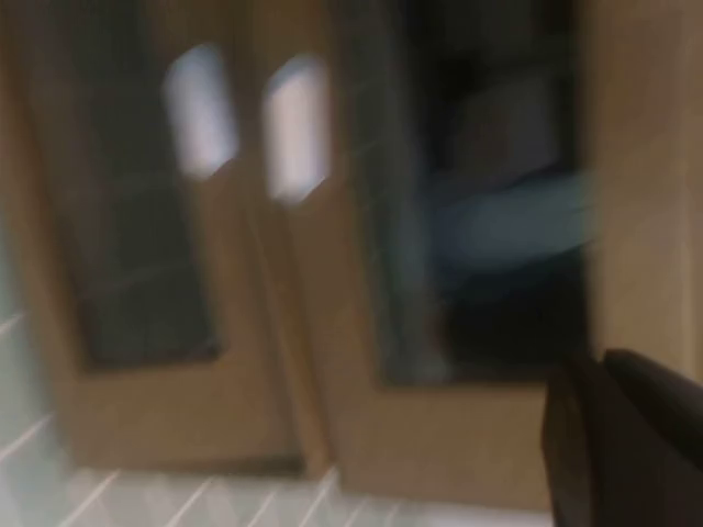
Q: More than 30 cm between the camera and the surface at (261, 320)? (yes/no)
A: No.
